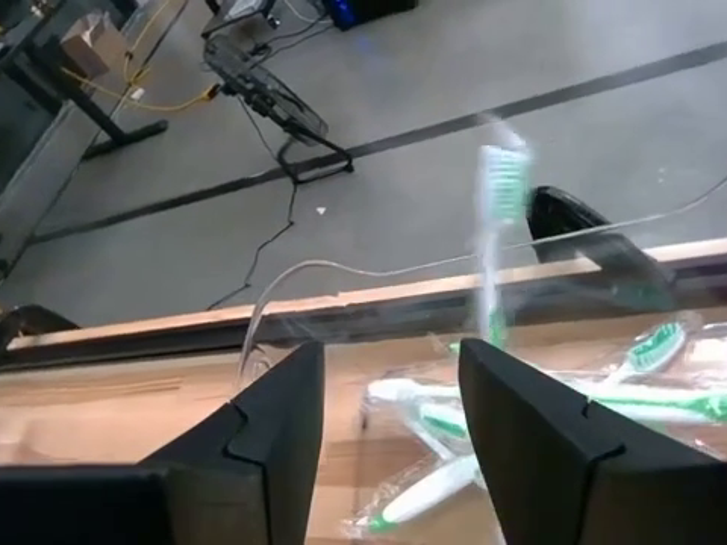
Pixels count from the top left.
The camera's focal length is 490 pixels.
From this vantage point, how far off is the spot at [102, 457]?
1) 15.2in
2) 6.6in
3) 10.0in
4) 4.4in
1
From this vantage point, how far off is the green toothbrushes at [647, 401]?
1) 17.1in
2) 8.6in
2
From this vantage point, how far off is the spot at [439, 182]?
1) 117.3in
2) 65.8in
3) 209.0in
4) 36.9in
2
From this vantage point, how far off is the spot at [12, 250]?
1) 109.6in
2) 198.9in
1
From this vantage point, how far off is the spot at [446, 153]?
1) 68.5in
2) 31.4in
1
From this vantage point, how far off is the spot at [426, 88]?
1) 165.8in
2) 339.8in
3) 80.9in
3
